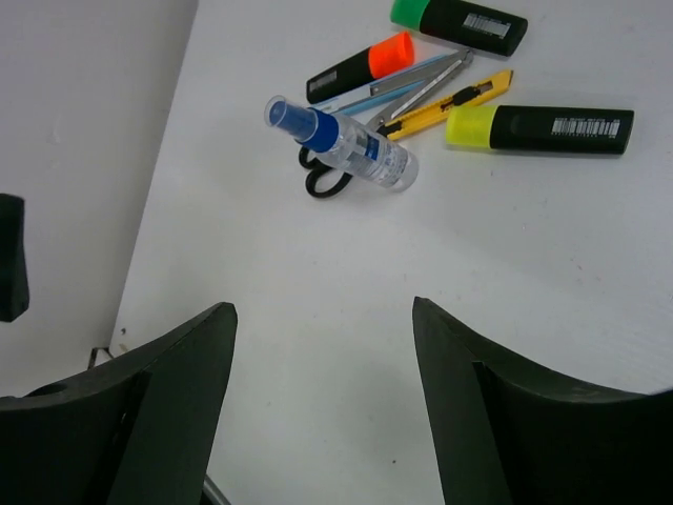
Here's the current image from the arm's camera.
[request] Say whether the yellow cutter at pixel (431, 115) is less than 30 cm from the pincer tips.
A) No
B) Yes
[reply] B
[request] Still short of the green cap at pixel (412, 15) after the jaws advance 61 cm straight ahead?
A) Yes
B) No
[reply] B
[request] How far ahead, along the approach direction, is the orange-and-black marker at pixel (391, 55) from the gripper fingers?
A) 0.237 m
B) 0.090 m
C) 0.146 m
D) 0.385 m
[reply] A
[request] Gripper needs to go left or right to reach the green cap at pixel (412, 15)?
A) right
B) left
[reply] A
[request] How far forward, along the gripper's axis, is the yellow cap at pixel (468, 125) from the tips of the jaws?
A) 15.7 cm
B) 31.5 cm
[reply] A
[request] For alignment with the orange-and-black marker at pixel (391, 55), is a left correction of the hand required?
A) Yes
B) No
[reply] B
